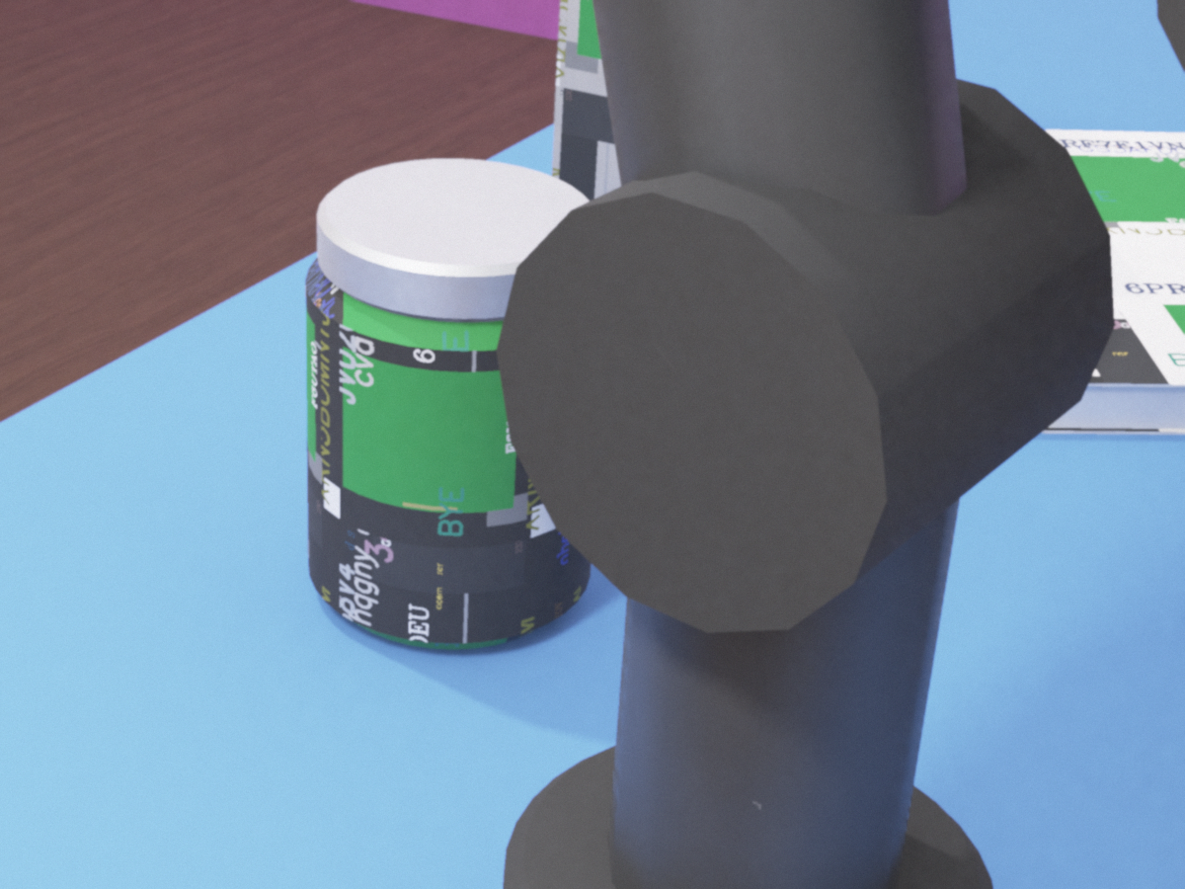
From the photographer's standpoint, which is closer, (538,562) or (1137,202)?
(538,562)

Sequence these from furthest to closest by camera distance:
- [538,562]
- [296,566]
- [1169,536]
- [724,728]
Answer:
[1169,536] > [296,566] > [538,562] > [724,728]

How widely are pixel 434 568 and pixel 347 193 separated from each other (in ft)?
0.318

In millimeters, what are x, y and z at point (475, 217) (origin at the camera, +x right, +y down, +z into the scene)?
(-29, -56, 533)

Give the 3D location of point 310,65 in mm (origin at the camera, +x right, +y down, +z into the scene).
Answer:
(-465, -625, 3560)

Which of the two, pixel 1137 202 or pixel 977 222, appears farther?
pixel 1137 202

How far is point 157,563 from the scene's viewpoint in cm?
59.1

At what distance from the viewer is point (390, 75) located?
354.0cm

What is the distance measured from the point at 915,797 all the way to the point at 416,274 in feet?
0.547

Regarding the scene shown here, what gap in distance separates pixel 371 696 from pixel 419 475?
2.30 inches

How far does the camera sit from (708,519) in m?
0.357

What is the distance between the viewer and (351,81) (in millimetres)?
3505

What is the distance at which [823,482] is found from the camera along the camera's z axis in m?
0.340

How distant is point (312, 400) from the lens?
1.794ft

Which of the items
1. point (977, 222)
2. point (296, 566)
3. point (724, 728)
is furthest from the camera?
point (296, 566)

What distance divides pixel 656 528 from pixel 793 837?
0.074 meters

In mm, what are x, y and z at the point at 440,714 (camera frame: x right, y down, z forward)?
(-38, 67, 538)

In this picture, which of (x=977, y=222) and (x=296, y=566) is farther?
(x=296, y=566)

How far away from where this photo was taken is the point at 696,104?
0.343 meters

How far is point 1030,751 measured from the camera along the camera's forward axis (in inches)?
21.20

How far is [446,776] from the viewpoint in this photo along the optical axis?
0.517 meters

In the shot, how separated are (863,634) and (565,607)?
196 millimetres

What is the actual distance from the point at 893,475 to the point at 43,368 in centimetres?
235.9
